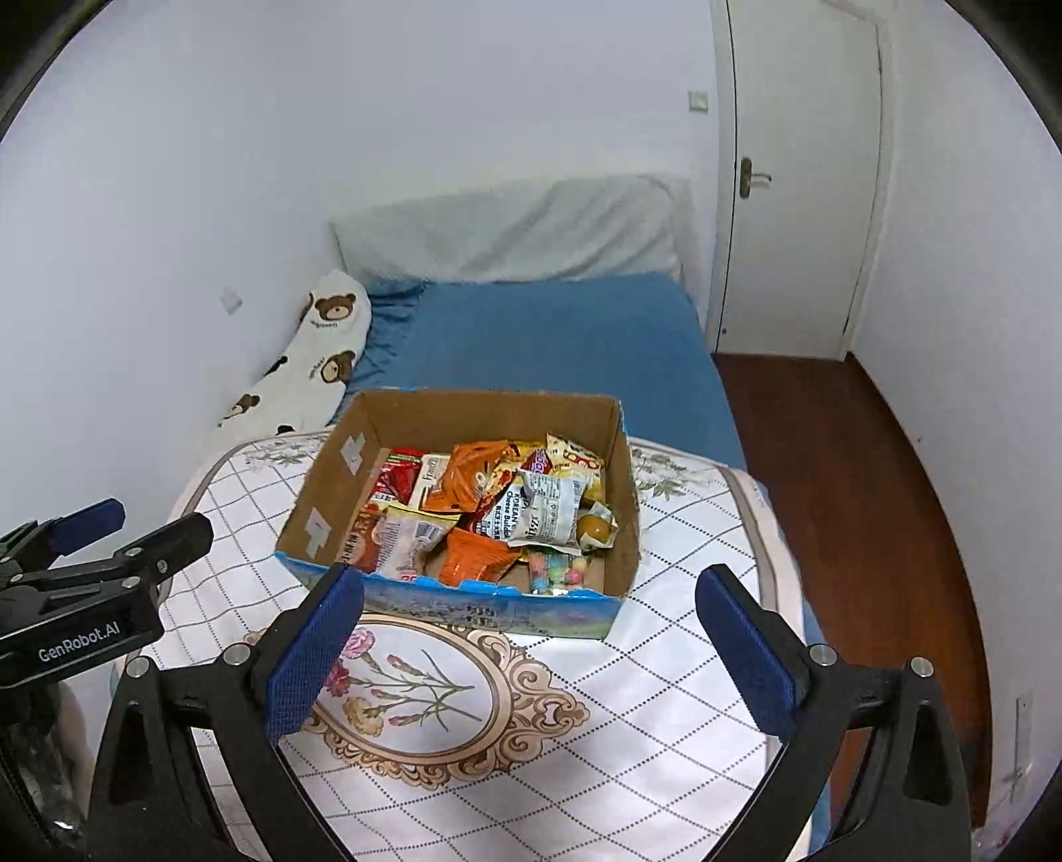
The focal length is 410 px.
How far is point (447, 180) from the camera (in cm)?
130.7
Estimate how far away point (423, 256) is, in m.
1.505
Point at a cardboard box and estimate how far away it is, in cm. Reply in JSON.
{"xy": [381, 420], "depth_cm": 49.1}
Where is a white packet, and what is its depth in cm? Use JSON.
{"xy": [547, 522], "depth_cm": 37.8}
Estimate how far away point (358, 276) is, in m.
1.576
